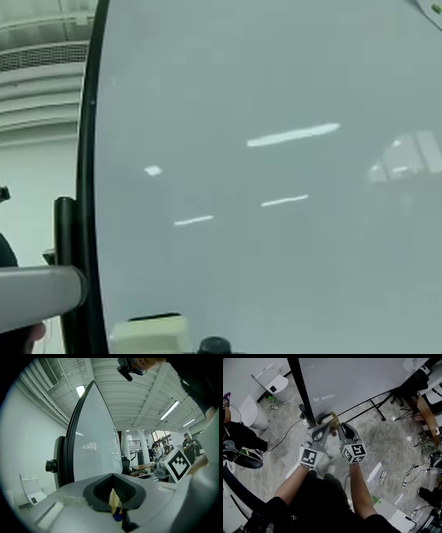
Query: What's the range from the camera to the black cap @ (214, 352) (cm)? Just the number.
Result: 8.5
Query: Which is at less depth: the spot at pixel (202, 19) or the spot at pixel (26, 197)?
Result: spot at pixel (202, 19)
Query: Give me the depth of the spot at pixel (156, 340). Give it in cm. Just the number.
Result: 12.6
